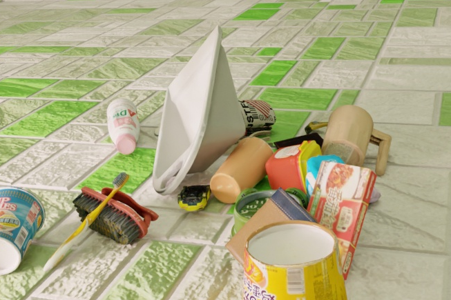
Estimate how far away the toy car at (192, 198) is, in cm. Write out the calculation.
Edge pixels: (177, 197), (209, 197)
Physical size ~ 5.4 cm
Size in the image = 209 - 177 = 32 px
Focal length ~ 630 px
Distance = focal length * physical size / size in the image = 630 * 5.4 / 32 = 106.3 cm
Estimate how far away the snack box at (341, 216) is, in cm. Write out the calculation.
Edge pixels: (372, 170), (341, 273)
Physical size ~ 14.5 cm
Size in the image = sqrt((372 - 341)**2 + (273 - 170)**2) = 108 px
Distance = focal length * physical size / size in the image = 630 * 14.5 / 108 = 84.6 cm
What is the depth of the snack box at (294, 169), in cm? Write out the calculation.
Edge pixels: (315, 140), (272, 188)
Physical size ~ 11.1 cm
Size in the image = sqrt((315 - 272)**2 + (188 - 140)**2) = 64 px
Distance = focal length * physical size / size in the image = 630 * 11.1 / 64 = 109.3 cm
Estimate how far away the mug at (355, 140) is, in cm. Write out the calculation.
Edge pixels: (326, 126), (389, 150)
Physical size ~ 12.2 cm
Size in the image = sqrt((389 - 326)**2 + (150 - 126)**2) = 67 px
Distance = focal length * physical size / size in the image = 630 * 12.2 / 67 = 114.7 cm
